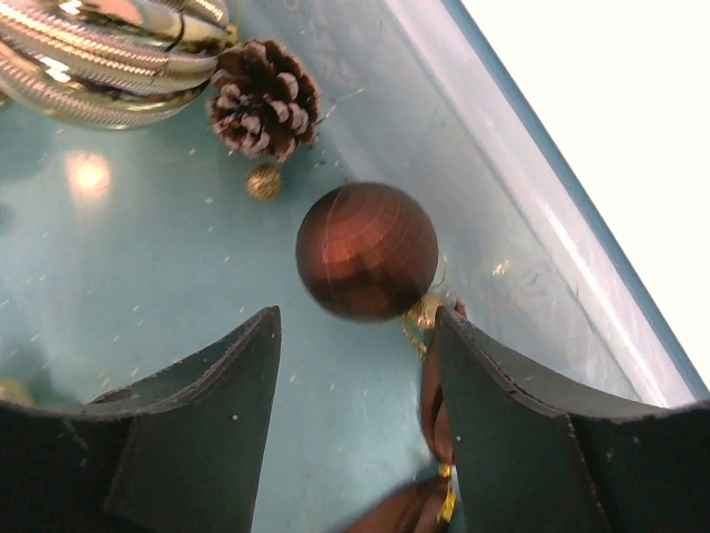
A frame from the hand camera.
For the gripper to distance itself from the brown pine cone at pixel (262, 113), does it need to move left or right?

Right

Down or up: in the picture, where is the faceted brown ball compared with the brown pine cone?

Down

